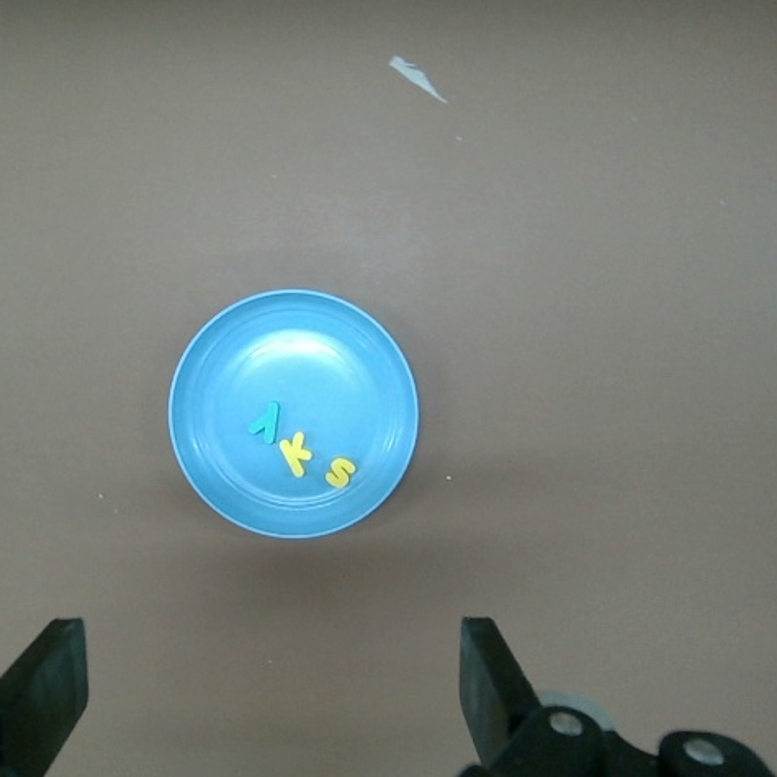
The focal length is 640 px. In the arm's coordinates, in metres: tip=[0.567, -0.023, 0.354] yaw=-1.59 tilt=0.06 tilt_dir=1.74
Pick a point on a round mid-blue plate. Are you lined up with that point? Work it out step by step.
Round mid-blue plate: at (295, 409)
Going straight down, the gripper lands at: (331, 424)
Error right in the image: about -0.029 m
Error up in the image: about 0.012 m
Image right, in the arm's axes = (cos(yaw), sin(yaw)) = (cos(-1.59), sin(-1.59)) = (-0.019, -1.000)
Image up, in the arm's axes = (-sin(yaw), cos(yaw)) = (1.000, -0.019)
Move = error right * image right + error up * image up = -0.029 * (-0.019, -1.000) + 0.012 * (1.000, -0.019) = (0.013, 0.029) m
New position = tip + move = (0.567, -0.023) + (0.013, 0.029) = (0.580, 0.006) m
Distance to move = sqrt(0.013^2 + 0.029^2) = 0.032 m
Lined up (within 0.02 m)? 0.032 >= 0.02, so no
